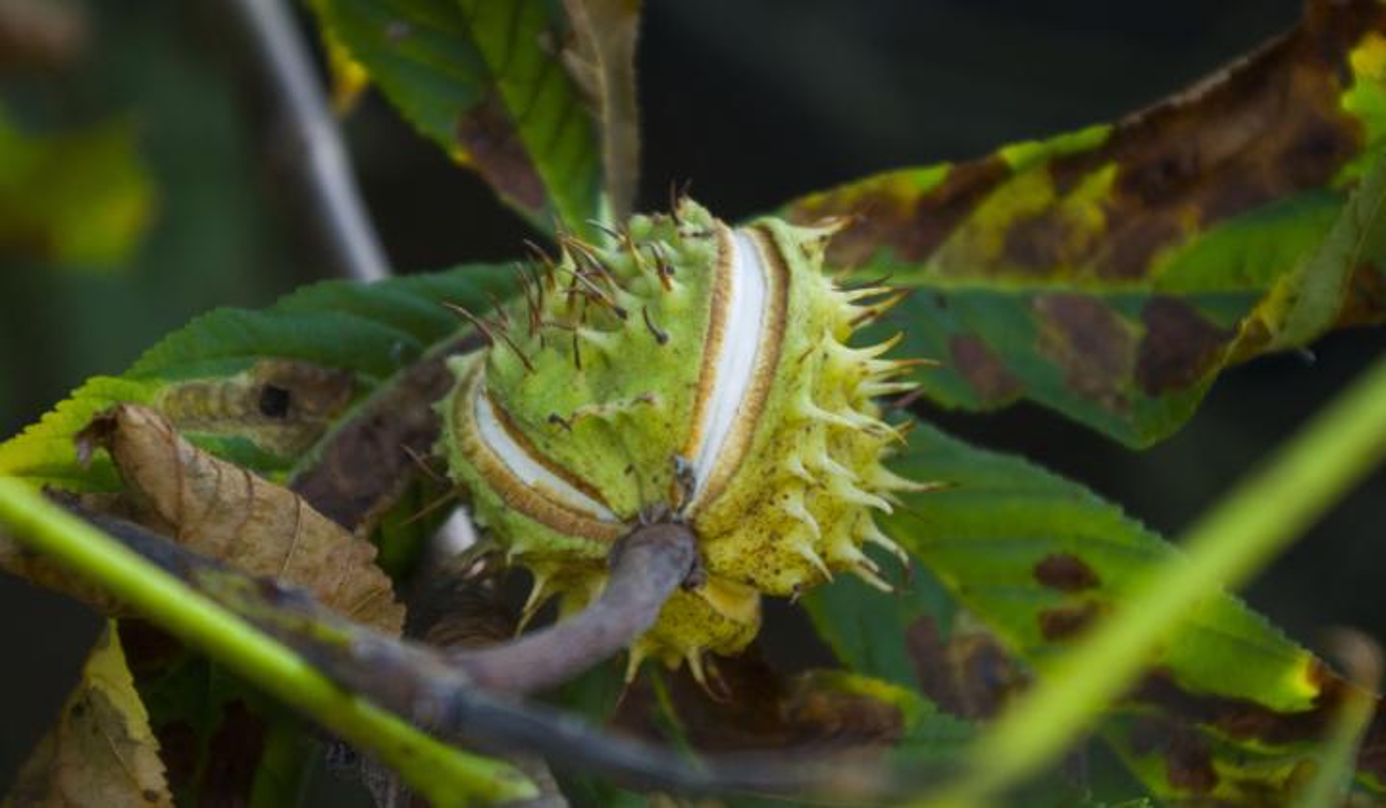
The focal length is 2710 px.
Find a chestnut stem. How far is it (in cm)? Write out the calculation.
Location: (597, 622)
Edge pixels: (487, 689), (695, 543)
Size in pixels = √((695 − 487)² + (689 − 543)²) = 254 px
True size ≈ 2.7 cm
Depth = focal length × true size / size in pixels = 2710 × 2.7 / 254 = 28.8 cm
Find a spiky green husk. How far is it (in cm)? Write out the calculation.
Location: (651, 406)
Edge pixels: (455, 364), (913, 483)
Size in pixels = √((913 − 455)² + (483 − 364)²) = 473 px
True size ≈ 5.8 cm
Depth = focal length × true size / size in pixels = 2710 × 5.8 / 473 = 33.2 cm
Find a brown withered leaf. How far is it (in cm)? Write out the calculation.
Location: (241, 516)
Edge pixels: (87, 428), (403, 616)
Size in pixels = √((403 − 87)² + (616 − 428)²) = 368 px
True size ≈ 4.5 cm
Depth = focal length × true size / size in pixels = 2710 × 4.5 / 368 = 33.1 cm
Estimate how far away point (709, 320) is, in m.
0.334
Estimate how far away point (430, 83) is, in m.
0.415
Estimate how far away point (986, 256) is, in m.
0.414
